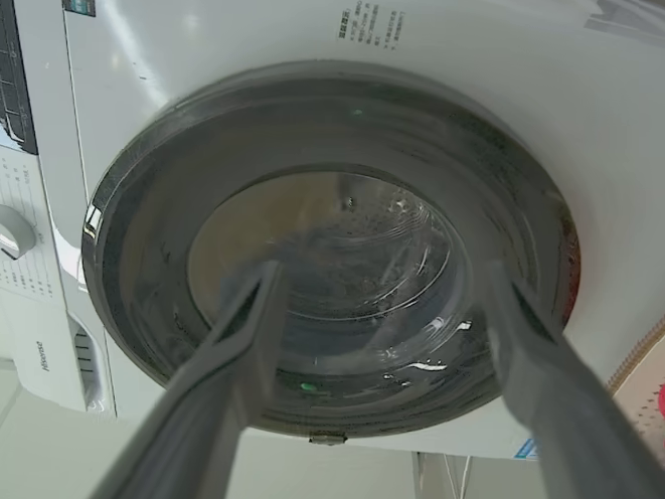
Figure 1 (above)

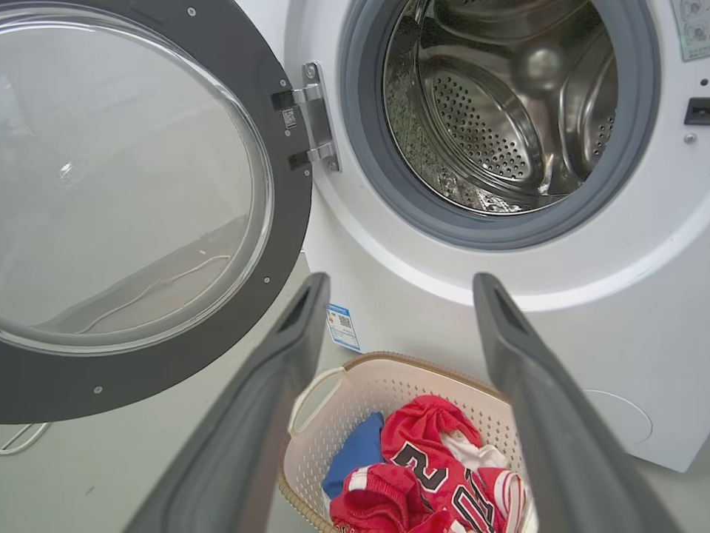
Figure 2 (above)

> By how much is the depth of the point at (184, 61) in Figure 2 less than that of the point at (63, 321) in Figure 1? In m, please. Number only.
0.202
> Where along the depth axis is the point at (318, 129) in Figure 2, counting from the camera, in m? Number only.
0.499
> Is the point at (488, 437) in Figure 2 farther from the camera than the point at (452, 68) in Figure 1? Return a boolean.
True
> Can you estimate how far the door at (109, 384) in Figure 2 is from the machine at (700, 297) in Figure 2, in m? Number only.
0.611
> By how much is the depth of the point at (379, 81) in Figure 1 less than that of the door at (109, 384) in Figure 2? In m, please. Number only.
0.057
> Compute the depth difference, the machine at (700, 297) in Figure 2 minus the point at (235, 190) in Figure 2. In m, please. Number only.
-0.164
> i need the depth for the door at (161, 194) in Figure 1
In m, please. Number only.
0.437
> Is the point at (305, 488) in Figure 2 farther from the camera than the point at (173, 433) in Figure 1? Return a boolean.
True
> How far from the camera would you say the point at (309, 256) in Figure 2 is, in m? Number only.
0.663
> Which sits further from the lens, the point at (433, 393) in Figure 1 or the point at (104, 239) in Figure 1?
point at (433, 393) in Figure 1
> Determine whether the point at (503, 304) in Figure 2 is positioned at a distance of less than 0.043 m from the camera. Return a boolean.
False
